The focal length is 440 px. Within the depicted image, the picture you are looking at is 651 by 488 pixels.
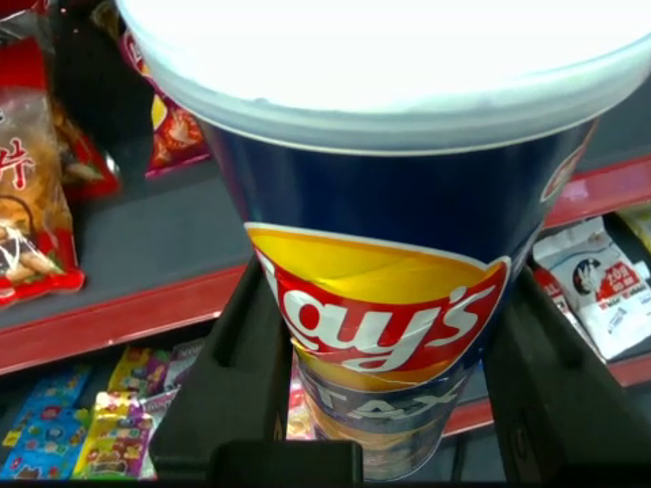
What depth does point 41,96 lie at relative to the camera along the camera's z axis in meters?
0.459

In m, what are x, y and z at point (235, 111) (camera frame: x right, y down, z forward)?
(-0.009, -0.014, 0.048)

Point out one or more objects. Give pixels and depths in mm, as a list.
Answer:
- blue chip can [381, 258]: 59 mm

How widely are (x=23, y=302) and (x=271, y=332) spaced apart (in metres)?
0.415

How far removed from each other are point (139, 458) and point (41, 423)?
20.9cm

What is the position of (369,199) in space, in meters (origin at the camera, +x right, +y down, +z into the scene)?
(0.005, -0.005, 0.052)

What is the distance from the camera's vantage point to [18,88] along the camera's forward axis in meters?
0.450

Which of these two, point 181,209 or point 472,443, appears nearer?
point 181,209

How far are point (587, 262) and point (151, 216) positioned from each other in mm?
661

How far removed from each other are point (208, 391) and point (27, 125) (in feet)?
1.554

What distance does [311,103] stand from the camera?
45mm

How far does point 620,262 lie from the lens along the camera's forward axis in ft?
2.276

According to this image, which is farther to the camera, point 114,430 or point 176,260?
point 114,430

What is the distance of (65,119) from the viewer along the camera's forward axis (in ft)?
1.673

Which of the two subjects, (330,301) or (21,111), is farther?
(21,111)

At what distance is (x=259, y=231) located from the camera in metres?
0.065

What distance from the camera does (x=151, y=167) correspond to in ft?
1.704

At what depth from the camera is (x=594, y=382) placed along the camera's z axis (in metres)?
0.071
